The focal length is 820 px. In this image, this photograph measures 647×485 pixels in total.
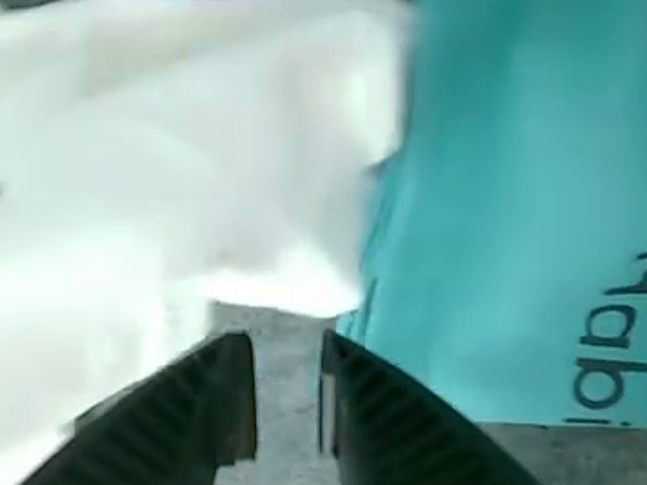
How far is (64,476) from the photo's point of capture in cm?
9.7

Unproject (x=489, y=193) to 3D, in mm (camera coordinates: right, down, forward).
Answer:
(35, -10, 172)

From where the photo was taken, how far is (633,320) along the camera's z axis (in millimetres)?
197

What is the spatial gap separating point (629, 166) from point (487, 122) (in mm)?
35

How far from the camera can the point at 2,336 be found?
0.136m

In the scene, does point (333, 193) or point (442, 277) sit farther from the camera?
point (442, 277)

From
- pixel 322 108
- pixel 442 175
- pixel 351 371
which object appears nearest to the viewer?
pixel 351 371

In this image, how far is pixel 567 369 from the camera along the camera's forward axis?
20.1 cm

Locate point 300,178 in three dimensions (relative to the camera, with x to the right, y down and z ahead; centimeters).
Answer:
(-0.4, -1.1, 13.8)

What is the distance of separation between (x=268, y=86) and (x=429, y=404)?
0.059 meters

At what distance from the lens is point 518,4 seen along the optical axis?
5.96 inches

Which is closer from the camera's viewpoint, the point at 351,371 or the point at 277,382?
the point at 351,371

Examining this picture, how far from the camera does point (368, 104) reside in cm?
15.0

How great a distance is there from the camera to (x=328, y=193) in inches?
5.60

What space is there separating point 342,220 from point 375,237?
26mm

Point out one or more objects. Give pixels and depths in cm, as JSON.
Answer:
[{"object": "teal shirt", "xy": [635, 57], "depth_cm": 16.2}, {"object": "white shirt", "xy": [0, 186], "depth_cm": 13.1}]

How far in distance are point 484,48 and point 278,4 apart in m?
0.039

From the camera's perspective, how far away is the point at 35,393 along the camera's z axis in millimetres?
142
